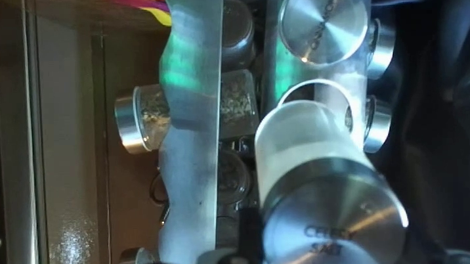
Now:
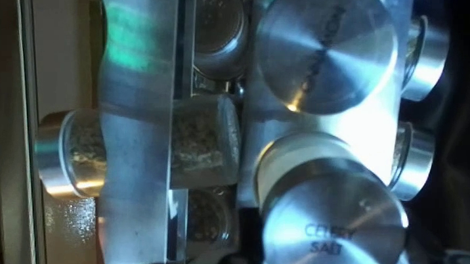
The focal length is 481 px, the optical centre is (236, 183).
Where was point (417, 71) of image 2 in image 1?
[375, 56]
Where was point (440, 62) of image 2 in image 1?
[390, 49]
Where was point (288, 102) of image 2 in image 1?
[302, 56]
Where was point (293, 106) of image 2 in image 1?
[305, 58]
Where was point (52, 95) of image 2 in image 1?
[55, 121]
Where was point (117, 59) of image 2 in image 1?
[177, 43]
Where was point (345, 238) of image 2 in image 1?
moved
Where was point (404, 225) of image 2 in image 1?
on the gripper
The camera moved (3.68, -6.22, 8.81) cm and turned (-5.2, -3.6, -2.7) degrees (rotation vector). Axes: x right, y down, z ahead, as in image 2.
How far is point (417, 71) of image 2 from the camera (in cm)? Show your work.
In image 1: (375, 56)
Lens distortion: small
Without the rotation = (375, 56) rotated by (5.2, 3.6, 2.7) degrees = (420, 13)
Disparity in y = 13 - 71 = -58 px
Pixels from centre = 13 - 183 = -170 px
Depth = (focal length · move down - pixels from centre · move ahead) / disparity = (481 · (-6.22) - (-170) · 8.81) / (-58) = (-2991.82 - (-1497.7)) / (-58) = -1494.12 / (-58) = 25.8 cm
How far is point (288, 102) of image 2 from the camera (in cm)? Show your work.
In image 1: (302, 56)
Lens distortion: small
Without the rotation = (302, 56) rotated by (5.2, 3.6, 2.7) degrees = (343, 10)
Disparity in y = 10 - 102 = -92 px
Pixels from centre = 10 - 183 = -173 px
Depth = (focal length · move down - pixels from centre · move ahead) / disparity = (481 · (-6.22) - (-173) · 8.81) / (-92) = (-2991.82 - (-1524.13)) / (-92) = -1467.69 / (-92) = 16.0 cm
